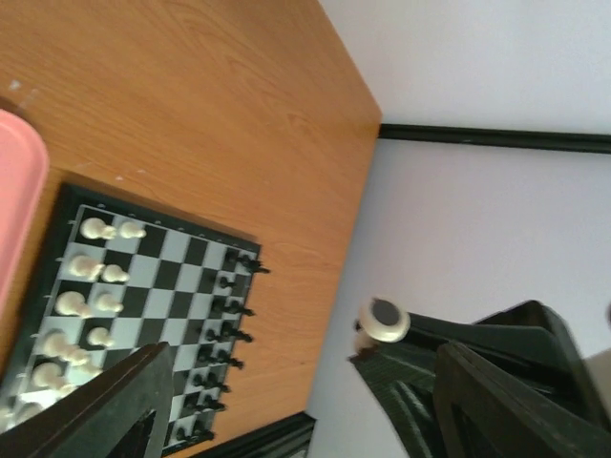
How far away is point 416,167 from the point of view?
92.7 centimetres

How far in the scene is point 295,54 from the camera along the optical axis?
1.847 feet

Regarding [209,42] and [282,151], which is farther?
[282,151]

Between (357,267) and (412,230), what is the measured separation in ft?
0.53

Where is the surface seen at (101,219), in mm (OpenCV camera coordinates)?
(-178, -10, 329)

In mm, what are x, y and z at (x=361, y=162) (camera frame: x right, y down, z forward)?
(135, -156, 852)

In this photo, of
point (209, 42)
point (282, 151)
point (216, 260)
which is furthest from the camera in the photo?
point (282, 151)

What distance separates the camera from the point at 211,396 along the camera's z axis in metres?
0.51

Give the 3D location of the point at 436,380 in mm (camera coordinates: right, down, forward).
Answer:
(34, 38, 93)

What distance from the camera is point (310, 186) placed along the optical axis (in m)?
0.67

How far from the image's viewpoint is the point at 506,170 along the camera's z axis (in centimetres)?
83.1

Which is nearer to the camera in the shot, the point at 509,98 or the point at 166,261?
the point at 166,261

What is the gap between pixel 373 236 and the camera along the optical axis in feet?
3.06

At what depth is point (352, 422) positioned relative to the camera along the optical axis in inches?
33.47

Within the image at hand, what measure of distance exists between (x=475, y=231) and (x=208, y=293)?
0.63 m

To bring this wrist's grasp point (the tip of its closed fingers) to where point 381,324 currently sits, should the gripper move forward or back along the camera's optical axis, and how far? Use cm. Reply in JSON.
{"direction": "forward", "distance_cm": 2.3}

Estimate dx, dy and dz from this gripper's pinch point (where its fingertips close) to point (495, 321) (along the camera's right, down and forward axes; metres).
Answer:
(0.092, 0.009, 0.083)

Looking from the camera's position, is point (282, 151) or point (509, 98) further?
point (509, 98)

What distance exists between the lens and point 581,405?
0.13 m

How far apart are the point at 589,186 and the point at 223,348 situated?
77.6 cm

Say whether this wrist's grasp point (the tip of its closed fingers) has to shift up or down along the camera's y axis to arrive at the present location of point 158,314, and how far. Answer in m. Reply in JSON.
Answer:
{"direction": "down", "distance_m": 0.056}

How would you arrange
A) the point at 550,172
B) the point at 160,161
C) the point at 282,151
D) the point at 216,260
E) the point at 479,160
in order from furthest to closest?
the point at 479,160 → the point at 550,172 → the point at 282,151 → the point at 216,260 → the point at 160,161

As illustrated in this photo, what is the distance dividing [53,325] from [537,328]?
1.130 feet

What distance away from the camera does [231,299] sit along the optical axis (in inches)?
19.89

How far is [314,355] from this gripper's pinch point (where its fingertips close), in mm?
761

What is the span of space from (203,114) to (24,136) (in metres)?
0.19

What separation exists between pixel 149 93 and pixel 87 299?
20.4 cm
